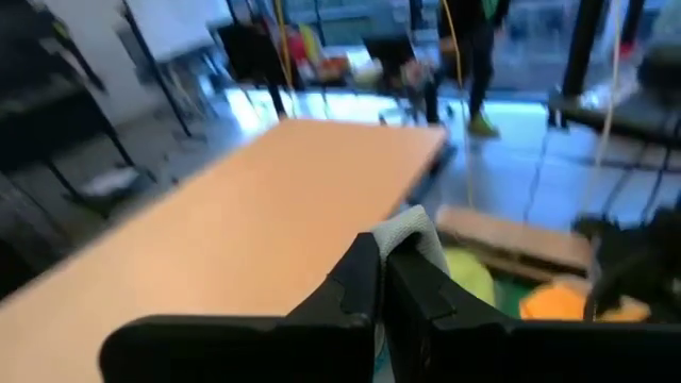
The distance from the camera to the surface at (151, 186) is 9.6 ft.
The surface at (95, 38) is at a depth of 10.9 ft.
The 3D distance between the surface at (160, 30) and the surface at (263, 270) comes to 11.2 ft.
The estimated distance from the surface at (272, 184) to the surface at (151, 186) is 7.6 ft.
